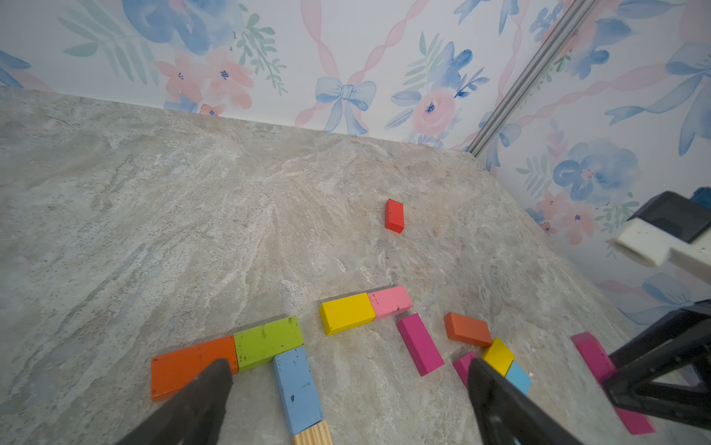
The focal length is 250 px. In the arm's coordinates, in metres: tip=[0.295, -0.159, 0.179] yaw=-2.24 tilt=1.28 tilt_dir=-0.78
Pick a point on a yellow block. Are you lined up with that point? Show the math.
Yellow block: at (346, 312)
Spot straight below the gripper: (286, 433)
Error right in the picture ≈ 0.047 m
Error up in the picture ≈ 0.100 m
Picture right, in the arm's axes = (cos(yaw), sin(yaw)) = (cos(-2.24), sin(-2.24)) = (-0.620, -0.784)
Picture up, in the arm's axes = (-sin(yaw), cos(yaw)) = (0.784, -0.620)
Move = error right × picture right + error up × picture up = 0.047 × (-0.620, -0.784) + 0.100 × (0.784, -0.620) = (0.049, -0.099) m
Goal = tip + move = (0.295, -0.159) + (0.049, -0.099) = (0.344, -0.258) m
Distance to move = √(0.049² + (-0.099)²) = 0.110 m
Lined up (within 0.02 m)? 0.110 ≥ 0.02, so no
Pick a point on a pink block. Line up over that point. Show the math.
Pink block: at (413, 331)
Spot straight below the gripper: (286, 433)
Error right in the picture ≈ 0.130 m
Error up in the picture ≈ 0.092 m
Picture right, in the arm's axes = (cos(yaw), sin(yaw)) = (cos(-2.24), sin(-2.24)) = (-0.620, -0.784)
Picture up, in the arm's axes = (-sin(yaw), cos(yaw)) = (0.784, -0.620)
Move = error right × picture right + error up × picture up = 0.130 × (-0.620, -0.784) + 0.092 × (0.784, -0.620) = (-0.008, -0.159) m
Goal = tip + move = (0.295, -0.159) + (-0.008, -0.159) = (0.287, -0.318) m
Distance to move = √((-0.008)² + (-0.159)²) = 0.159 m
Lined up before moving (within 0.02 m)? 0.159 ≥ 0.02, so no
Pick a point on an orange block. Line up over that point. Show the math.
Orange block: at (176, 366)
Spot straight below the gripper: (286, 433)
Error right in the picture ≈ -0.094 m
Error up in the picture ≈ 0.034 m
Picture right, in the arm's axes = (cos(yaw), sin(yaw)) = (cos(-2.24), sin(-2.24)) = (-0.620, -0.784)
Picture up, in the arm's axes = (-sin(yaw), cos(yaw)) = (0.784, -0.620)
Move = error right × picture right + error up × picture up = -0.094 × (-0.620, -0.784) + 0.034 × (0.784, -0.620) = (0.085, 0.053) m
Goal = tip + move = (0.295, -0.159) + (0.085, 0.053) = (0.380, -0.106) m
Distance to move = √(0.085² + 0.053²) = 0.100 m
Lined up before moving (within 0.02 m)? 0.100 ≥ 0.02, so no
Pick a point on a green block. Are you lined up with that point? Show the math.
Green block: at (263, 342)
Spot straight below the gripper: (286, 433)
Error right in the picture ≈ -0.033 m
Error up in the picture ≈ 0.059 m
Picture right, in the arm's axes = (cos(yaw), sin(yaw)) = (cos(-2.24), sin(-2.24)) = (-0.620, -0.784)
Picture up, in the arm's axes = (-sin(yaw), cos(yaw)) = (0.784, -0.620)
Move = error right × picture right + error up × picture up = -0.033 × (-0.620, -0.784) + 0.059 × (0.784, -0.620) = (0.067, -0.011) m
Goal = tip + move = (0.295, -0.159) + (0.067, -0.011) = (0.362, -0.170) m
Distance to move = √(0.067² + (-0.011)²) = 0.068 m
Lined up (within 0.02 m)? 0.068 ≥ 0.02, so no
